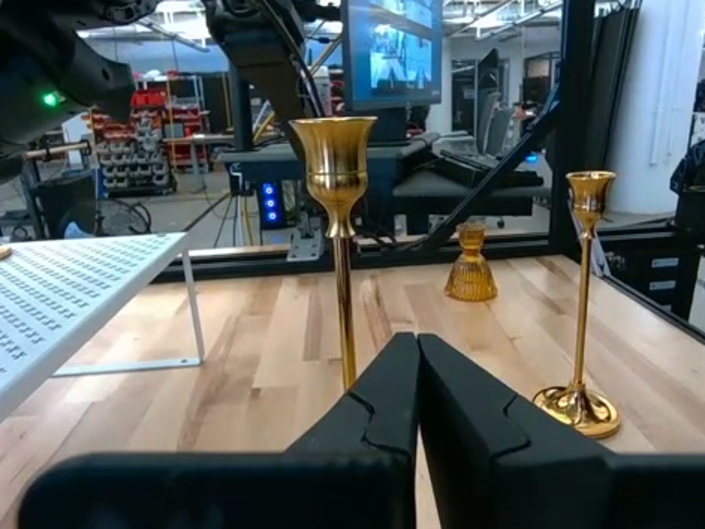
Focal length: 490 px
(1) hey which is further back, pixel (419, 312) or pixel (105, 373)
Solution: Pixel (419, 312).
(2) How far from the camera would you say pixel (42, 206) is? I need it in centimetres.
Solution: Roughly 300.8 centimeters.
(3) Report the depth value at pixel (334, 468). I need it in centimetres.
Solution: Roughly 3.5 centimeters.
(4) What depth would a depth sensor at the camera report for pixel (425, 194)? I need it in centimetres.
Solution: Roughly 106.2 centimeters.
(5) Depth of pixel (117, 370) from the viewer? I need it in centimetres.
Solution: Roughly 52.6 centimeters.
